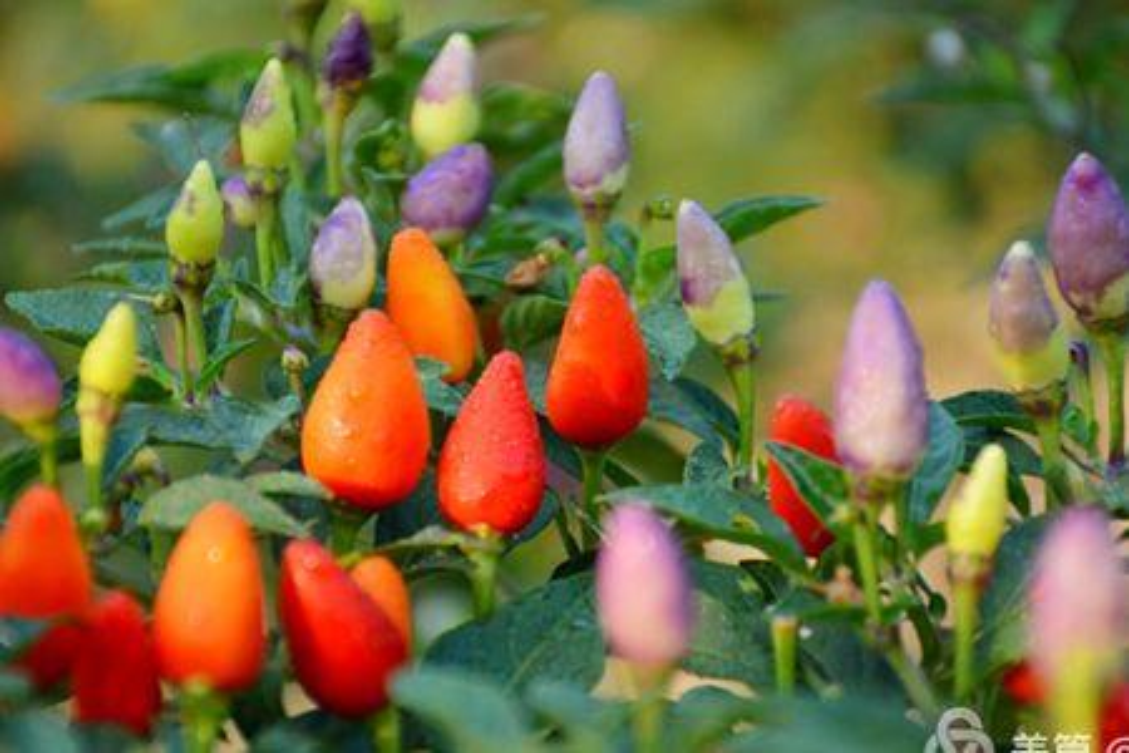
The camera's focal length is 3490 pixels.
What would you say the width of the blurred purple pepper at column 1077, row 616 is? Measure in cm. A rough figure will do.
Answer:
approximately 1 cm
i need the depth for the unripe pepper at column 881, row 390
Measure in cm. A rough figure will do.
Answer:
approximately 43 cm
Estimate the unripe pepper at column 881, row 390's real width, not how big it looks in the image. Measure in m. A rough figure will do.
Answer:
approximately 0.01 m
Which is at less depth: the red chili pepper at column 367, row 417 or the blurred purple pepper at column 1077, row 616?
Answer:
the blurred purple pepper
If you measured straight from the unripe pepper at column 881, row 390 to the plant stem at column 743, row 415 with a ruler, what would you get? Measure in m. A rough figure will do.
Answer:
approximately 0.06 m
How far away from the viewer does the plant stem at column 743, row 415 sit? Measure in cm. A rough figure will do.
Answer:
approximately 49 cm
